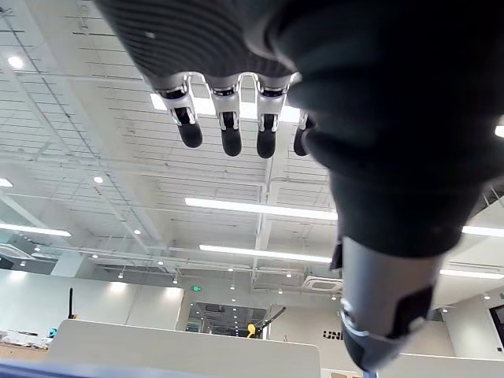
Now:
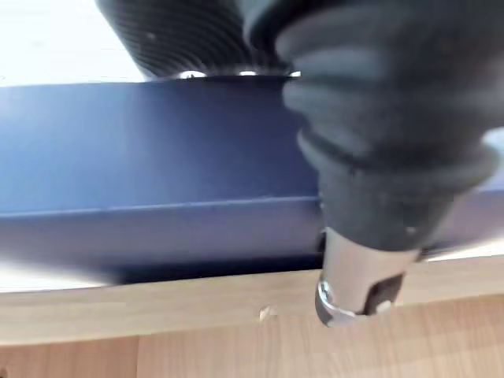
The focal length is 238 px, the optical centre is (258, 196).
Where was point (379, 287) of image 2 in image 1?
on the gripper
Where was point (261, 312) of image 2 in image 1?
out of view
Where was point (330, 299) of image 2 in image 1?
on the gripper
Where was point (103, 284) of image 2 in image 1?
out of view
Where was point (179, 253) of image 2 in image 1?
out of view
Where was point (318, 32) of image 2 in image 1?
on the gripper
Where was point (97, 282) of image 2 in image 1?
out of view
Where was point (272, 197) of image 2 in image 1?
out of view
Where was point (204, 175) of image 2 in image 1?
out of view
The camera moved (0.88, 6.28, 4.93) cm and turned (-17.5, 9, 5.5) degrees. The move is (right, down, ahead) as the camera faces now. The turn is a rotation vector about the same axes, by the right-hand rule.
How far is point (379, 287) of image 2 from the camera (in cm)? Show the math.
In image 1: it moves with the camera, so can't triangulate
Estimated depth: about 6.0 cm
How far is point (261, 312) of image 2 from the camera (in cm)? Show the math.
In image 1: out of view, so can't triangulate
Estimated depth: about 8.2 cm
